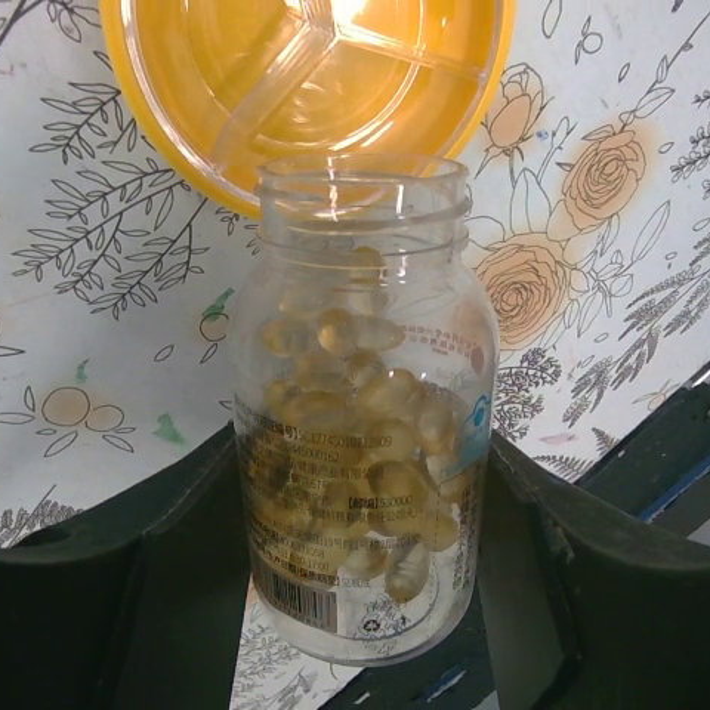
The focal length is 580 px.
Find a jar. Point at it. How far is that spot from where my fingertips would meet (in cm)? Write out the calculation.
Where the fingertips would meet: pixel (364, 430), depth ~ 14.9 cm
Jar: pixel (363, 326), depth ~ 9.4 cm
Forward = object depth - fingertip depth = 9.4 - 14.9 = -5.5 cm
Right of the fingertips ~ 0.0 cm
Down from the fingertips ~ -2.4 cm
Straight-line distance = sqrt(forward**2 + right**2 + down**2) = sqrt((-5.5)**2 + 0.0**2 + (-2.4)**2) = 6.0 cm
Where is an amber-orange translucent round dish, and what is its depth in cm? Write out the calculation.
Pixel: (235, 85)
Edges: (130, 107), (487, 107)
Size in pixels = 487 - 130 = 357 px
True size ~ 6.9 cm
Depth = focal length * true size / size in pixels = 580 * 6.9 / 357 = 11.2 cm
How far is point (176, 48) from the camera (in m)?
0.10
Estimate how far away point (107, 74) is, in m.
0.11
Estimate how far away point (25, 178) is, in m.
0.11
